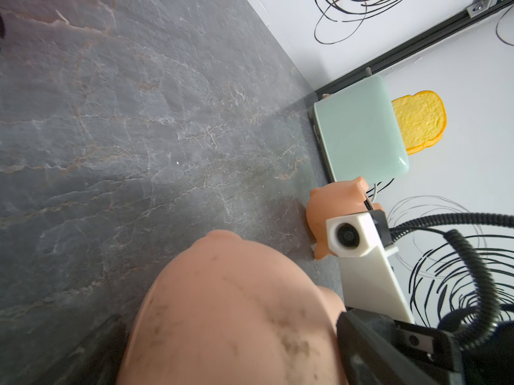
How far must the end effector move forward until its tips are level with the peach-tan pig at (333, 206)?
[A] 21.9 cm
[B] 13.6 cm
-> A
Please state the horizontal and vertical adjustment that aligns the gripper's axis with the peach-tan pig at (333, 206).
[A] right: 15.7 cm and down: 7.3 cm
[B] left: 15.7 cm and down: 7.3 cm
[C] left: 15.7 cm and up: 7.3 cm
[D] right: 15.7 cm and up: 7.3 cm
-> A
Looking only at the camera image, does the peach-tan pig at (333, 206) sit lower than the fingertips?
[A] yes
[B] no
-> B
